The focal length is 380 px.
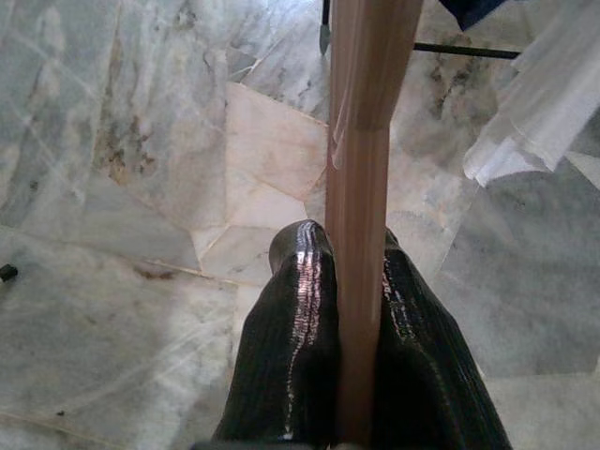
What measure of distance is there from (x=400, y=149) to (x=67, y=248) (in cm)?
74.0

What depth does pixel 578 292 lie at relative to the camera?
748 millimetres

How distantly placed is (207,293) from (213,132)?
1.227ft

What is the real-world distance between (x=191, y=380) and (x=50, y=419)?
243mm

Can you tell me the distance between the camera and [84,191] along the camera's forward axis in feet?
2.723

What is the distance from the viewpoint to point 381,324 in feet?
0.200

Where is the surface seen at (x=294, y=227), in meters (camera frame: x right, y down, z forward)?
(-0.001, 0.001, 0.086)

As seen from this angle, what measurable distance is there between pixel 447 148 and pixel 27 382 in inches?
37.38

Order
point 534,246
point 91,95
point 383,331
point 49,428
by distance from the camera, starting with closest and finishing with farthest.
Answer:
point 383,331, point 49,428, point 534,246, point 91,95

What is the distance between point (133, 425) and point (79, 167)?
0.552 meters

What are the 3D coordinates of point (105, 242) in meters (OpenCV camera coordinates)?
(-0.399, 0.040, 0.784)

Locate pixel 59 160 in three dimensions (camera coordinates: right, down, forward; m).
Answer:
(-0.543, -0.141, 0.861)

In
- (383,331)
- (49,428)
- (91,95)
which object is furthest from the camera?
(91,95)

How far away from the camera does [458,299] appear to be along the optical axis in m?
0.734

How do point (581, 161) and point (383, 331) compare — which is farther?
point (581, 161)

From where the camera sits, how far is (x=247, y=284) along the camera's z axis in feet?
2.436

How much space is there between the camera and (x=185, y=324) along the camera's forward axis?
0.714 m

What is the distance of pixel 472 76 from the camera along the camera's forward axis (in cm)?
94.1

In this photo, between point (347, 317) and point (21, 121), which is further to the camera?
point (21, 121)

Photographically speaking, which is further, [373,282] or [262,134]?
[262,134]

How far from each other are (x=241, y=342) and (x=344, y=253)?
0.071 ft

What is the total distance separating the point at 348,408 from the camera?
0.060 metres

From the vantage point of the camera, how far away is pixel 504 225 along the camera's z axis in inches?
31.28
